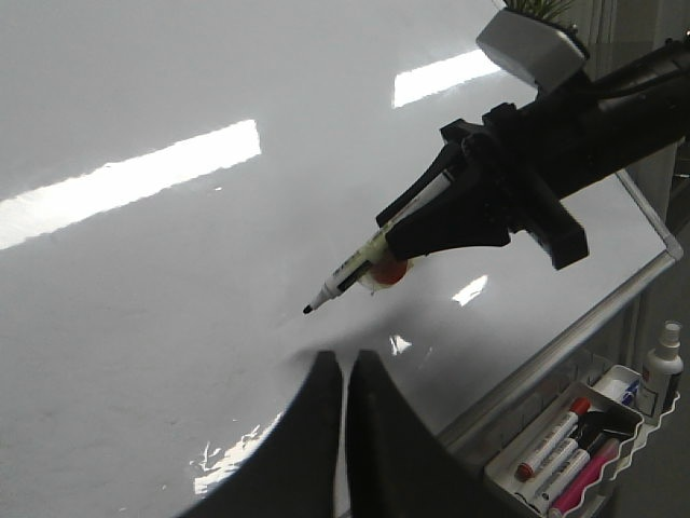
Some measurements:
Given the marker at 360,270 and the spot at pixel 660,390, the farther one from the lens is the spot at pixel 660,390.
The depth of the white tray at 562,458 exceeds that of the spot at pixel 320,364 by 18.3in.
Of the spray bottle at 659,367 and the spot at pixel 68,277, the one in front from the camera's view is the spot at pixel 68,277.
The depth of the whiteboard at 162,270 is 14.2in.
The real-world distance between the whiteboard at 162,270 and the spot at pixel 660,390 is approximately 24.3in.
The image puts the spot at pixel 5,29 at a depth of 14.7in.
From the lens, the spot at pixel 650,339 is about 29.7in away.
